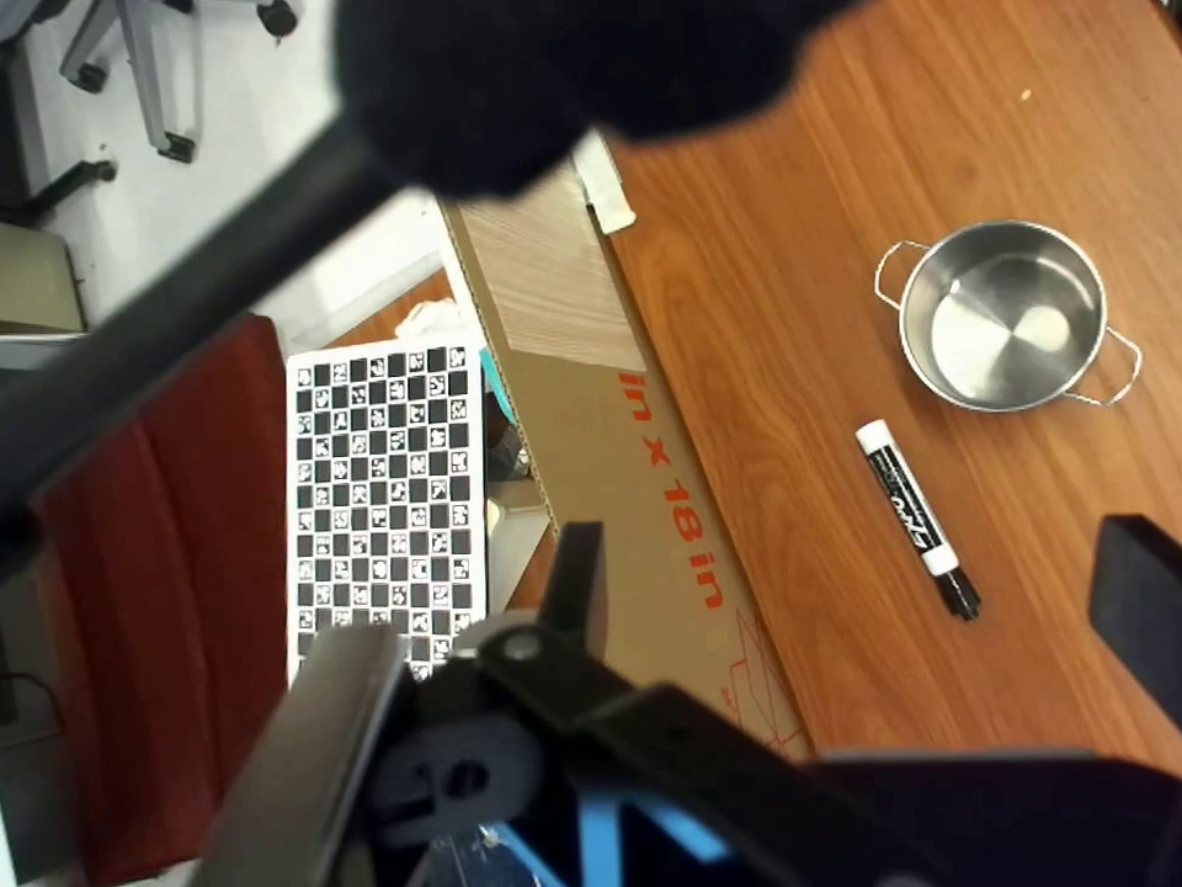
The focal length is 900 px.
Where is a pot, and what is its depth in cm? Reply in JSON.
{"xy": [1002, 318], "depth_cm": 51.1}
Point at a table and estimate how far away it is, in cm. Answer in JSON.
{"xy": [1085, 487], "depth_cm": 49.1}
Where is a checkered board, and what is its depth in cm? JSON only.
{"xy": [388, 492], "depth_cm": 71.9}
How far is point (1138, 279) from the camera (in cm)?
48.5
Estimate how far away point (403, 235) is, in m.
1.86
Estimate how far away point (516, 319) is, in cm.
50.3
